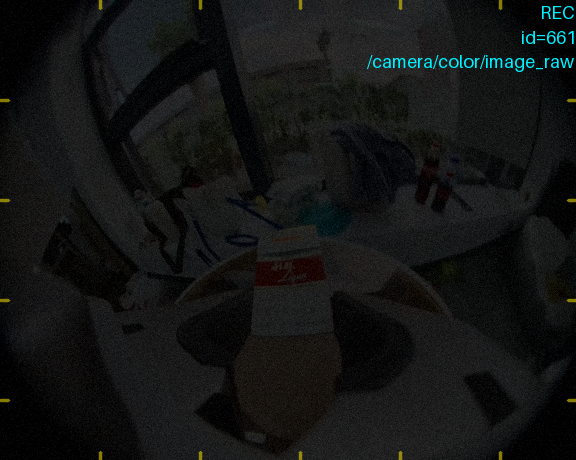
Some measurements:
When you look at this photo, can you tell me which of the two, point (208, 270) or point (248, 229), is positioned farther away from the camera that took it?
Point (248, 229).

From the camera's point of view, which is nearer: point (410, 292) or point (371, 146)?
Point (410, 292).

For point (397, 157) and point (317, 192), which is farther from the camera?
Point (317, 192).

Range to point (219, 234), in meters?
Approximately 0.455 metres.

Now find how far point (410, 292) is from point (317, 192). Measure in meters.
Approximately 0.443 metres.

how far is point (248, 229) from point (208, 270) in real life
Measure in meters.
Approximately 0.213 metres.

